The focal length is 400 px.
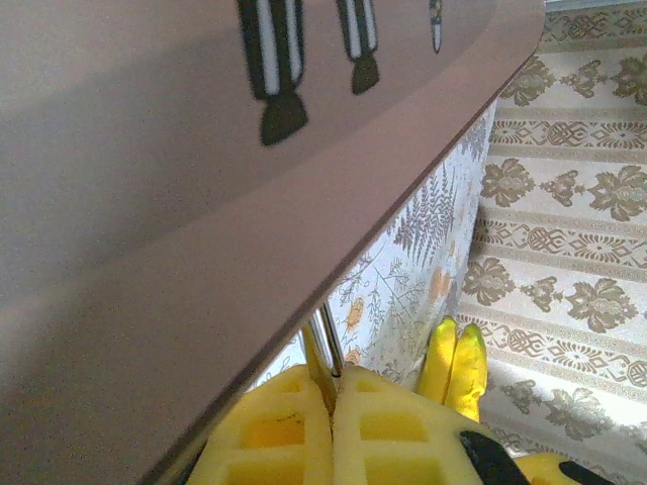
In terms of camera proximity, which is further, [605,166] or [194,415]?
[605,166]

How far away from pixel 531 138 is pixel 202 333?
23.03 inches

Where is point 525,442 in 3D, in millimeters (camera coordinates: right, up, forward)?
(264, -265, 518)

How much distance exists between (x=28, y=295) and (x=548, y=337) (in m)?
0.581

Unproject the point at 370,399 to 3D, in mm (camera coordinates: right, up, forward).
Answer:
(8, -30, 74)

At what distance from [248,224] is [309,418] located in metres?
0.036

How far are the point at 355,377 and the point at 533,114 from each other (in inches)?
22.28

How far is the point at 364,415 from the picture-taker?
0.229 ft

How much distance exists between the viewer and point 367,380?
0.270ft

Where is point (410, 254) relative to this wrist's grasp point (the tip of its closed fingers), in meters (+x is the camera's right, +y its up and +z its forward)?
(0.067, 0.025, 0.229)

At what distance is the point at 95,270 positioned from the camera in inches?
1.70

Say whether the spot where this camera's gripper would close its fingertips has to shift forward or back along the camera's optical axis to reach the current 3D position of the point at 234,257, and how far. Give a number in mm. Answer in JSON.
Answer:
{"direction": "back", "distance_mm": 39}

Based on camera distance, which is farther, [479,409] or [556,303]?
[479,409]

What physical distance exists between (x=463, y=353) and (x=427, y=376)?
0.044m

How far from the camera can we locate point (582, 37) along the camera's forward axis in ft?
1.665

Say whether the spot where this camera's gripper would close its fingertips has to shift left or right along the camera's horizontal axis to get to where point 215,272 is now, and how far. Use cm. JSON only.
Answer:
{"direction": "left", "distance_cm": 1.7}

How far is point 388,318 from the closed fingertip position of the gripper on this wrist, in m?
0.217

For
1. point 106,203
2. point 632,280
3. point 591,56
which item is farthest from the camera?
point 591,56

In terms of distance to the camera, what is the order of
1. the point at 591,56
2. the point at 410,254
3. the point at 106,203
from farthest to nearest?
the point at 591,56 → the point at 410,254 → the point at 106,203

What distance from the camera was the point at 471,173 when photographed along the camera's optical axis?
0.454 metres

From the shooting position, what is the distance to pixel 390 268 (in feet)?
0.946

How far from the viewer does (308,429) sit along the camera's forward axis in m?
0.065

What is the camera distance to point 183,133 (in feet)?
0.159

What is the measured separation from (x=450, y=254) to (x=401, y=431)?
38.1 centimetres

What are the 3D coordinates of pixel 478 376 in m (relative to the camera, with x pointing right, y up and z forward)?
(0.146, -0.128, 0.376)

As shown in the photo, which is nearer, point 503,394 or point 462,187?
point 462,187

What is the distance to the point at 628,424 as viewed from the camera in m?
0.463
